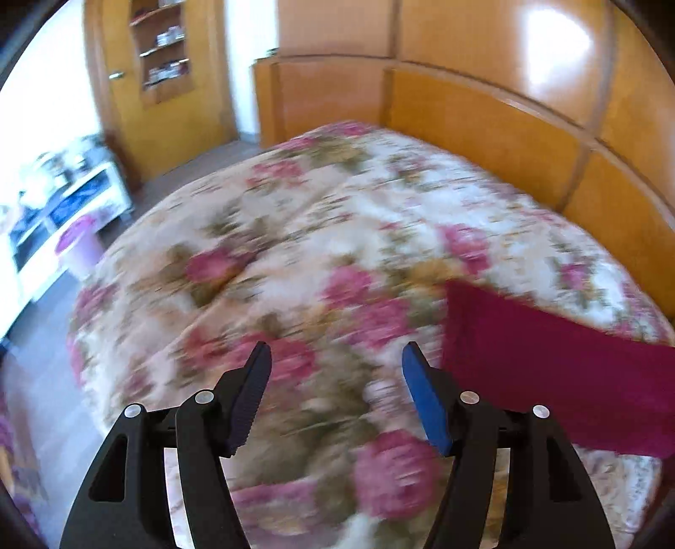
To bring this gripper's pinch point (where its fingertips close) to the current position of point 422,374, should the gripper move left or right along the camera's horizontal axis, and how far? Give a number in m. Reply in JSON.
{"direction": "right", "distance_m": 0.031}

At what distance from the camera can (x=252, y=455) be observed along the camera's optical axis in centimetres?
10.8

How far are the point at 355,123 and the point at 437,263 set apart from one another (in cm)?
27.1

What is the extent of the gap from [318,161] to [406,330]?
0.208m

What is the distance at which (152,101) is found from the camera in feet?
3.600

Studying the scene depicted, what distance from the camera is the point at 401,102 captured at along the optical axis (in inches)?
16.19

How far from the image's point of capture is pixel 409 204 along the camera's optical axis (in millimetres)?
234

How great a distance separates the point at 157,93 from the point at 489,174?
6.480ft

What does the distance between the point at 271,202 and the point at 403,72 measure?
392mm

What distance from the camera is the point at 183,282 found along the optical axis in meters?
0.173

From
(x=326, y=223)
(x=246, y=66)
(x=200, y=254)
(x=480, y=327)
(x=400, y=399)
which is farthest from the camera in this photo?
(x=246, y=66)

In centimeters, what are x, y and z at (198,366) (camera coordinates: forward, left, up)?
(13.7, 8.5, -5.2)

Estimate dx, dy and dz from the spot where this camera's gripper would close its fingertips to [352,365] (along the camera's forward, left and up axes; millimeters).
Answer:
(14, -9, -14)

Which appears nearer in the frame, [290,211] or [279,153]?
[290,211]

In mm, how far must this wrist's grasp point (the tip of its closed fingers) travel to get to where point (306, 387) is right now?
30

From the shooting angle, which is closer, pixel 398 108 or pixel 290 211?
pixel 290 211

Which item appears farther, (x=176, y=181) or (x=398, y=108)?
(x=176, y=181)

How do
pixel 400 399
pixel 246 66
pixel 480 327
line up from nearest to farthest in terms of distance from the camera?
pixel 400 399 < pixel 480 327 < pixel 246 66

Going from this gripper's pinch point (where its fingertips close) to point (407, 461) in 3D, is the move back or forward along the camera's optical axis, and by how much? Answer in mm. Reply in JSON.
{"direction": "back", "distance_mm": 24}

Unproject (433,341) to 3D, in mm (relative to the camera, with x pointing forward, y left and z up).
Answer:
(152, -60, -38)

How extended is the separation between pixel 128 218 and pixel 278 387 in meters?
1.657

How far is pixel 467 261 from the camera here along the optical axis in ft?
0.634

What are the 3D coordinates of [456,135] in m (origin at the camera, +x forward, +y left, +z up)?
(0.385, -0.217, 0.264)

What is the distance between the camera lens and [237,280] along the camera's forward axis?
0.180 m

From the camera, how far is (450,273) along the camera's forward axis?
0.186m

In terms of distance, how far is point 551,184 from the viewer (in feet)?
1.002

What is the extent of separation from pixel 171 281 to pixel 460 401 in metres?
0.198
